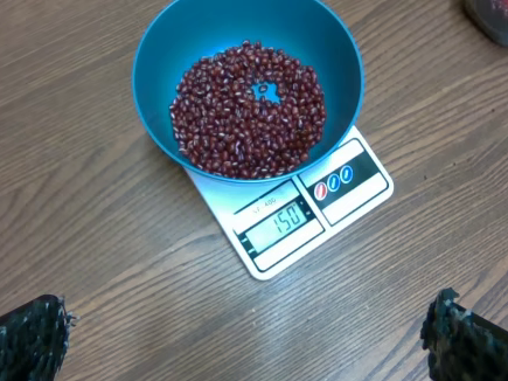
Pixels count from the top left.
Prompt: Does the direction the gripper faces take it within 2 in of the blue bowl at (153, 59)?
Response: No.

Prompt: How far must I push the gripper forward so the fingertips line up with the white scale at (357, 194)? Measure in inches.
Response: 9.1 in from the fingertips.

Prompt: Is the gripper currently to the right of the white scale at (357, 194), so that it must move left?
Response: No.

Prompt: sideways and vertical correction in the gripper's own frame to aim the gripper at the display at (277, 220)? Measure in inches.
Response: The in-plane displacement from the gripper axis to the display at (277, 220) amounts to 0.9 in right and 4.0 in down.

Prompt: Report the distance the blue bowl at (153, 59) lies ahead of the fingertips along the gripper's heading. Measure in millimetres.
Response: 236 mm in the pointing direction.

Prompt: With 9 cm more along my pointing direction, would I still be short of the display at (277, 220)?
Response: Yes.

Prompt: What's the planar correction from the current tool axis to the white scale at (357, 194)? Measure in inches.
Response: It's 3.8 in right and 3.4 in down in the gripper's frame.

